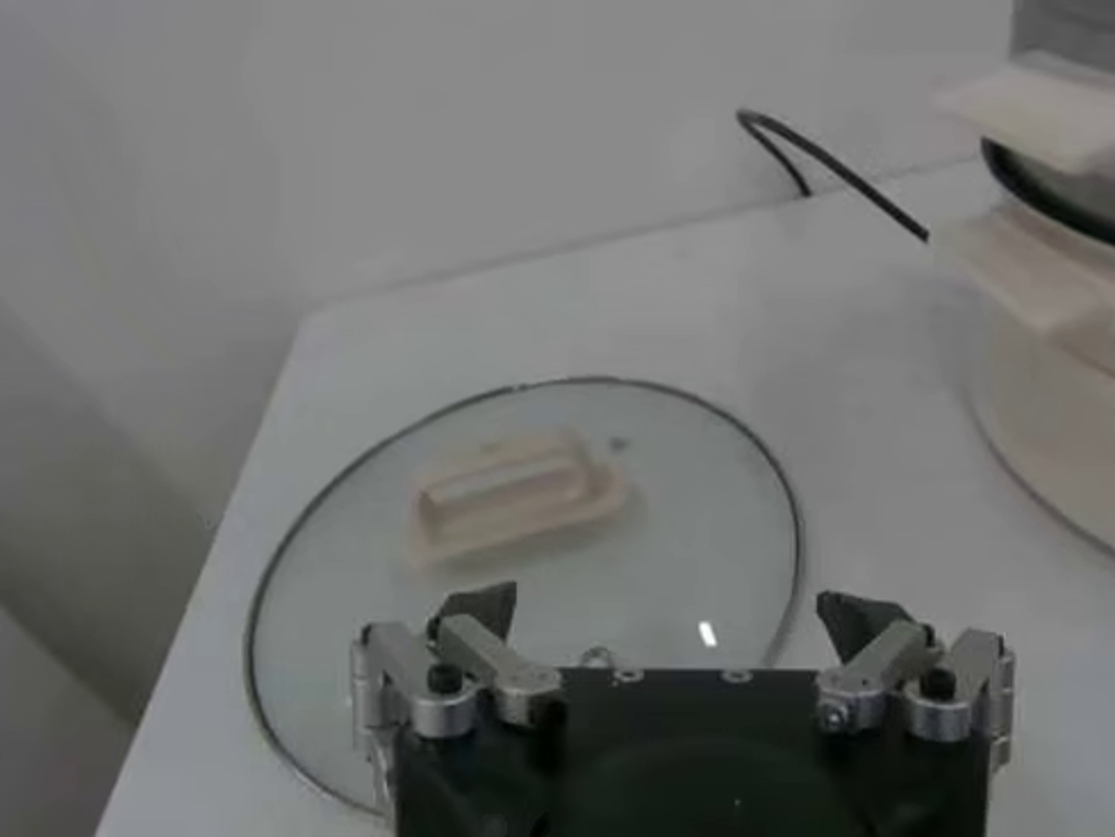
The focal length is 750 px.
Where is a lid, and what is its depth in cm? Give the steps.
Position in the image: (592, 490)
Edge pixels: (247, 667), (779, 472)
Apparent size = √((779 − 247)² + (667 − 472)²) = 567 px
Real size ≈ 28.2 cm
Distance from the camera = focal length × real size ÷ apparent size = 750 × 28.2 ÷ 567 = 37.3 cm
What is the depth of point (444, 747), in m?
0.14
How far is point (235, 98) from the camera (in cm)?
55.1
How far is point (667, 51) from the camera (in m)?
0.58
